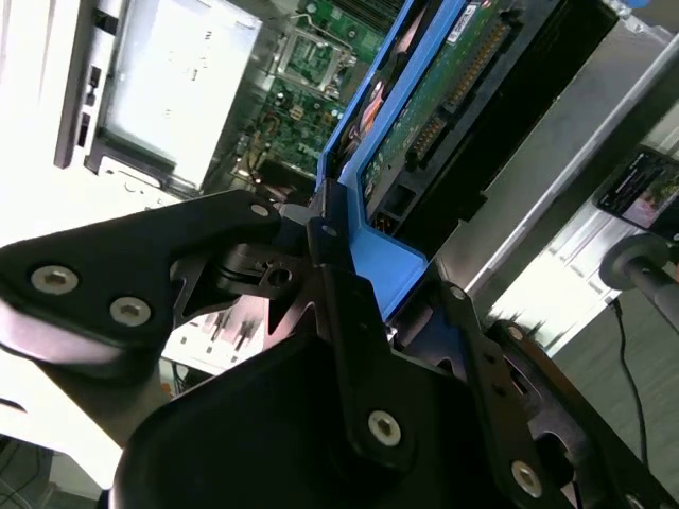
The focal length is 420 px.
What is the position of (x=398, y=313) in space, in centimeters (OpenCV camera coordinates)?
(1.9, 2.0, 13.5)

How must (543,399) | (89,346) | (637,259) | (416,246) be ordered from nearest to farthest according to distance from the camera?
(89,346), (543,399), (416,246), (637,259)

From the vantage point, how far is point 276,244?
0.11 meters

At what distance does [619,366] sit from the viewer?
1.81 meters

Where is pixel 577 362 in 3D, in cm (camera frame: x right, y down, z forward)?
(104.1, 47.9, 181.0)

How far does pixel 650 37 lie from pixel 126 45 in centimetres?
35.2

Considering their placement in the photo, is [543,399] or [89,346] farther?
[543,399]

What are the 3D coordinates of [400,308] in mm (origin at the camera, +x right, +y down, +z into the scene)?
(20, 18, 135)

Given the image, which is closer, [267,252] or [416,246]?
[267,252]

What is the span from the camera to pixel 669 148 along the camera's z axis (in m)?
0.46

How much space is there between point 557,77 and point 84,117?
29.9cm

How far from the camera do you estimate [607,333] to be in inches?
67.34

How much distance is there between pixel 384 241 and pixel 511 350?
4.6 centimetres

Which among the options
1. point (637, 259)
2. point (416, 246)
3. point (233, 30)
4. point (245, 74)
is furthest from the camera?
point (637, 259)

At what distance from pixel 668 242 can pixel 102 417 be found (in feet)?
2.05

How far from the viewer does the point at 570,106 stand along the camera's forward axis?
0.37m

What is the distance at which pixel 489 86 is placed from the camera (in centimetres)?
11.3

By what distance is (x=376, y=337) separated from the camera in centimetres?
8.3

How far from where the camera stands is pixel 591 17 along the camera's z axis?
10.2 centimetres

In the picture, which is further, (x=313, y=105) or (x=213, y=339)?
(x=213, y=339)

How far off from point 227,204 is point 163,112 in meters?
0.23

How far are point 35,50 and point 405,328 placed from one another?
0.968 feet

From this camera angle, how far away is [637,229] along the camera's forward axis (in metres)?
0.51
